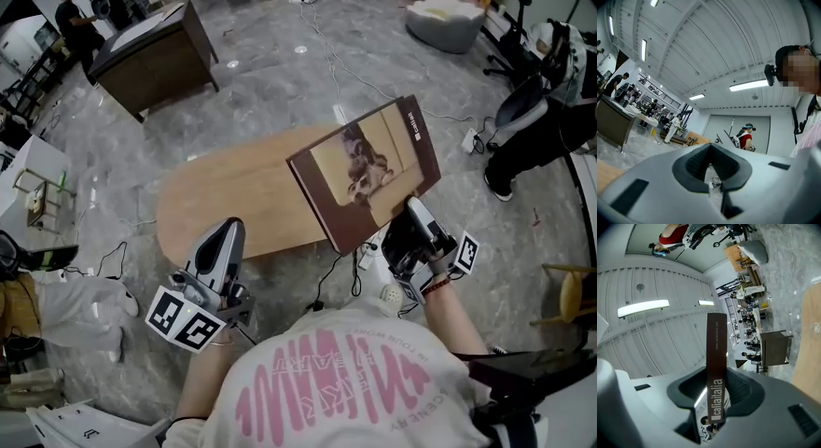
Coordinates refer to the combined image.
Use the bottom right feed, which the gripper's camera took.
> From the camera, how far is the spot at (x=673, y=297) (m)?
It's 1.763 m away.
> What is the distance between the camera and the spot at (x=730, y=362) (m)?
The camera is 4.216 m from the spot at (x=730, y=362).
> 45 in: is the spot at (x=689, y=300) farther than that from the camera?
Yes
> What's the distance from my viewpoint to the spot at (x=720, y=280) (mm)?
Somewhere near 3254 mm.
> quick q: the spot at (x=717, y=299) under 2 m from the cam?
No
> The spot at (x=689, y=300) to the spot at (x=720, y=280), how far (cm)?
268.3 cm or so.
